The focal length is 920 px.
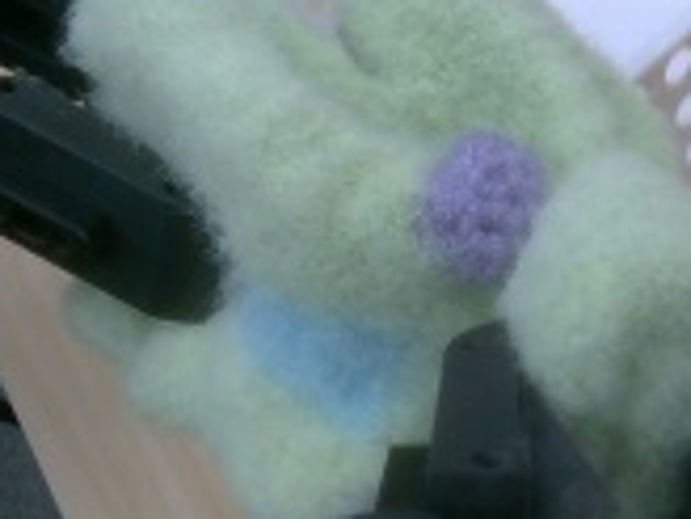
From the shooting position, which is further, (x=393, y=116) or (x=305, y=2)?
(x=305, y=2)

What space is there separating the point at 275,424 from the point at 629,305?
41mm

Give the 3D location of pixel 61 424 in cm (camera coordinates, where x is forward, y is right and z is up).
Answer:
(35.9, -10.3, -6.2)

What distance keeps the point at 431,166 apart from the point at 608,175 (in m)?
0.018

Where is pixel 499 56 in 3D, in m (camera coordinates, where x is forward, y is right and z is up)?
(0.099, 0.017, 0.022)

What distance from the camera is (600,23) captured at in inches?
13.18

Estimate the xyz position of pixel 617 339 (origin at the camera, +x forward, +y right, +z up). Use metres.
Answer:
(0.080, 0.025, -0.007)

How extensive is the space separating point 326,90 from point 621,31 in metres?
0.254

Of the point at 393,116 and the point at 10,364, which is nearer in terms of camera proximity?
the point at 393,116

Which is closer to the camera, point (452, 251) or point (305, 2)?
point (452, 251)

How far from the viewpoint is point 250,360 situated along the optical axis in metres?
0.105

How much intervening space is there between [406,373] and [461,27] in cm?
3.8

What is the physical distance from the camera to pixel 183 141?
0.119 metres

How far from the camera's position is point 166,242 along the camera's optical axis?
11.1 cm

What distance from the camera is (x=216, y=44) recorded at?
0.129 metres

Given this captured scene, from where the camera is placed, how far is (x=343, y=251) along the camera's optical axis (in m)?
0.094

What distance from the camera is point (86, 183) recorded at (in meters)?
0.125

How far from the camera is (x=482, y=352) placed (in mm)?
87

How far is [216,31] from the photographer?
130 millimetres

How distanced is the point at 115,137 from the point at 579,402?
0.080 m

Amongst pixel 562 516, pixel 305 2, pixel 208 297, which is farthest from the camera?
pixel 305 2

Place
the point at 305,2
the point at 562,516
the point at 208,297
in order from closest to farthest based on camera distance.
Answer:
1. the point at 562,516
2. the point at 208,297
3. the point at 305,2
